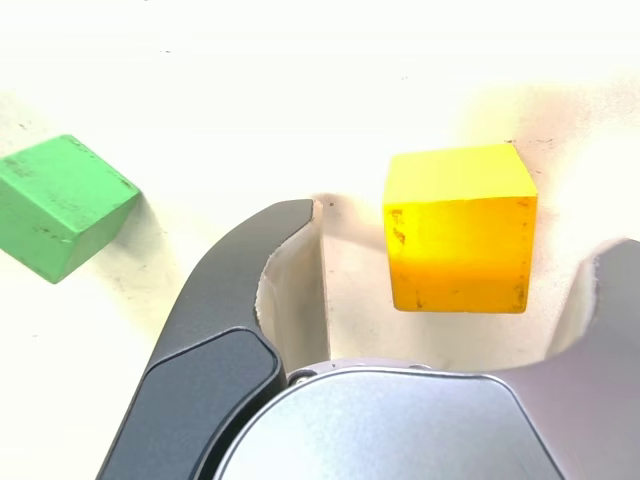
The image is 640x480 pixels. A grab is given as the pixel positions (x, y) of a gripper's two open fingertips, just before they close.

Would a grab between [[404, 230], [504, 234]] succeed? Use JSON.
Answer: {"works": false, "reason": "too_narrow"}

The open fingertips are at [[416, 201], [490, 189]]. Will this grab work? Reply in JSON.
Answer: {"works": false, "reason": "too_narrow"}

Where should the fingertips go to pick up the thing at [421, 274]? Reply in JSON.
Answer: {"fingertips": [[364, 216], [551, 207]]}

